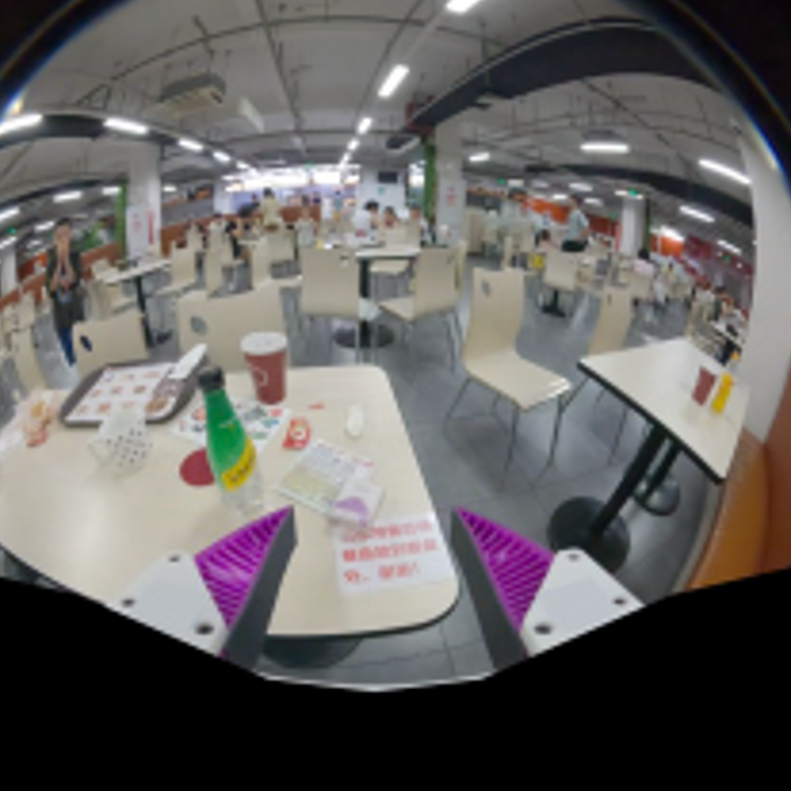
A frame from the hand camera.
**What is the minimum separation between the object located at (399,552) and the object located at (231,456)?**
about 4 inches

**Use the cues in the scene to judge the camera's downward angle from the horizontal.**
about 33°

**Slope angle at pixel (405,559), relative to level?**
about 1°

